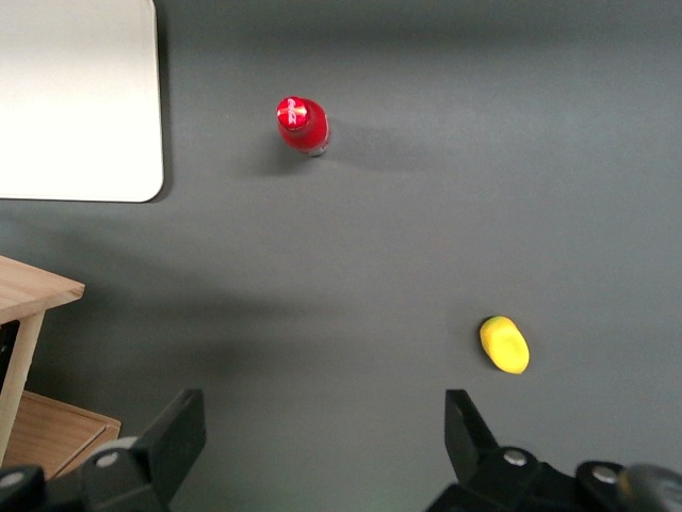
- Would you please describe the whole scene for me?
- A grey surface is seen from above, with a few separate objects on it and plenty of empty space between them. A pale, flat panel with a rounded corner is at the upper left, and part of a wooden structure is below it. Black gripper parts reach in from the bottom edge.
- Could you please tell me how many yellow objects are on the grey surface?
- There is one yellow object on the grey surface.
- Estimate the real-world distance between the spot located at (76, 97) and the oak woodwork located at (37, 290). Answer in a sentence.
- The oak woodwork located at (37, 290) lies at a distance from the spot located at (76, 97) of about 29.9 centimetres.
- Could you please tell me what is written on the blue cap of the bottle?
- The bottle's cap is actually red rather than blue, and it has a pale mark on it instead of any readable writing.
